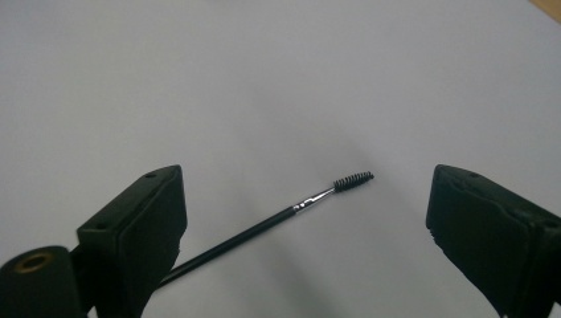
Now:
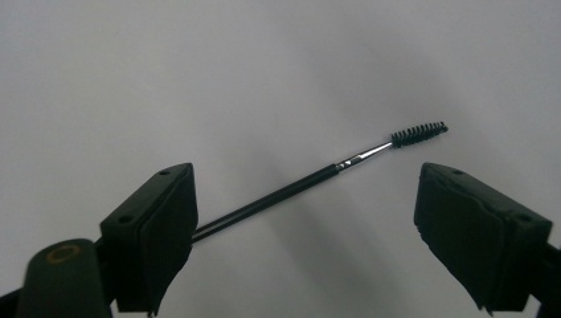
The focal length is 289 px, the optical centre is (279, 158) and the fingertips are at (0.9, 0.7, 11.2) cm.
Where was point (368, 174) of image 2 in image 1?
[317, 215]
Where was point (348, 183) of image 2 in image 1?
[302, 223]
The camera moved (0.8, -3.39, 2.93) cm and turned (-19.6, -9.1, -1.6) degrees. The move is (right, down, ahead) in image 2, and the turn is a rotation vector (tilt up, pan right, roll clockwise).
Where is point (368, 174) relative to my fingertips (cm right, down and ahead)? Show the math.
Same point in image 1: (317, 215)
Lens distortion: small
Without the rotation = (317, 215) rotated by (19.6, 9.1, 1.6) degrees = (365, 117)
Disparity in y = 117 − 174 = -57 px
Pixels from centre = 117 − 158 = -41 px
Depth = (focal length × move down − pixels from centre × move ahead) ÷ disparity = (289 × (-3.39) − (-41) × 2.93) ÷ (-57) = (-979.71 − (-120.13)) ÷ (-57) = -859.58 ÷ (-57) = 15.1 cm
Right of the camera = (x − centre x) × depth ÷ focal length = (368 − 279) × 15.1 ÷ 289 = 4.7 cm
Down from the camera = (y − centre y) × depth ÷ focal length = (174 − 158) × 15.1 ÷ 289 = 0.8 cm
From the fingertips = (right, down, depth) − fingertips = (4.7, 0.8, 15.1) − (0.9, 0.7, 11.2) = (3.8, 0.1, 3.9) cm
Would closing now pinch that exact spot? no
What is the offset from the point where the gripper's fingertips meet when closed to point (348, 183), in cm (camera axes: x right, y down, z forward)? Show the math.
Same point in image 1: (302, 223)
Lens distortion: small
Without the rotation = (302, 223) rotated by (19.6, 9.1, 1.6) degrees = (348, 124)
Disparity in y = 124 − 183 = -59 px
Pixels from centre = 124 − 158 = -34 px
Depth = (focal length × move down − pixels from centre × move ahead) ÷ disparity = (289 × (-3.39) − (-34) × 2.93) ÷ (-59) = (-979.71 − (-99.62)) ÷ (-59) = -880.09 ÷ (-59) = 14.9 cm
Right of the camera = (x − centre x) × depth ÷ focal length = (348 − 279) × 14.9 ÷ 289 = 3.6 cm
Down from the camera = (y − centre y) × depth ÷ focal length = (183 − 158) × 14.9 ÷ 289 = 1.3 cm
From the fingertips = (right, down, depth) − fingertips = (3.6, 1.3, 14.9) − (0.9, 0.7, 11.2) = (2.7, 0.6, 3.7) cm
Would closing now pinch that exact spot? no
